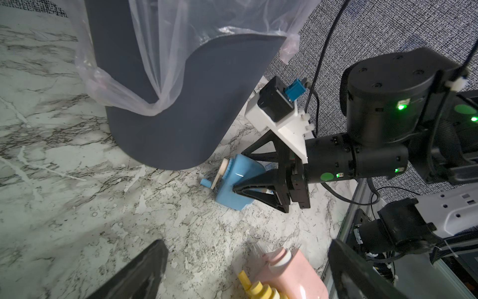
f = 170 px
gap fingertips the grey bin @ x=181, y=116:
15 cm
